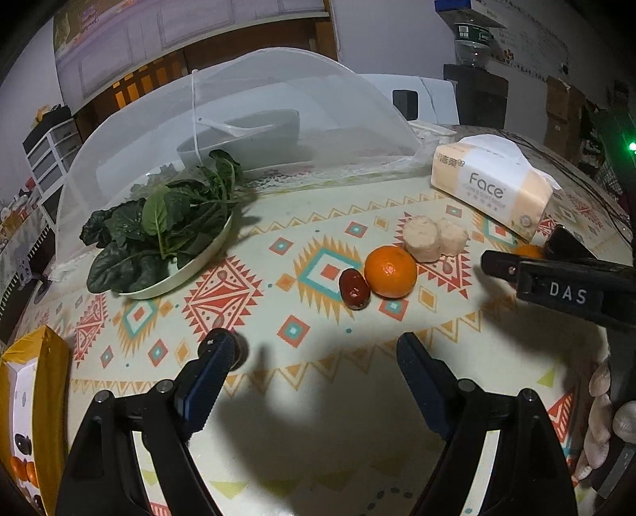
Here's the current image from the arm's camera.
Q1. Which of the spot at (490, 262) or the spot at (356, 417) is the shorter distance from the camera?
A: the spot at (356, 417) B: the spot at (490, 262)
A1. A

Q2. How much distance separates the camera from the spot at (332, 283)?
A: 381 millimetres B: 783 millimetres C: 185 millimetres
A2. C

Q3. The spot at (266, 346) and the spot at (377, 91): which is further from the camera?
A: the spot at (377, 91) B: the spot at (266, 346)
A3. A

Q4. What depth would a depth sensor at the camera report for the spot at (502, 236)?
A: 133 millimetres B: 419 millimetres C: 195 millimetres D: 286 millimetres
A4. C

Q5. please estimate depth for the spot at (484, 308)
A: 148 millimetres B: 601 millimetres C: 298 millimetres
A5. A

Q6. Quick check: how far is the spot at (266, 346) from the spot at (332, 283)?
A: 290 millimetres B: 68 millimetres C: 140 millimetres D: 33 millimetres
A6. B

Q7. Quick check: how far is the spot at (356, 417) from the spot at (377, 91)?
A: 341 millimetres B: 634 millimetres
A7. A

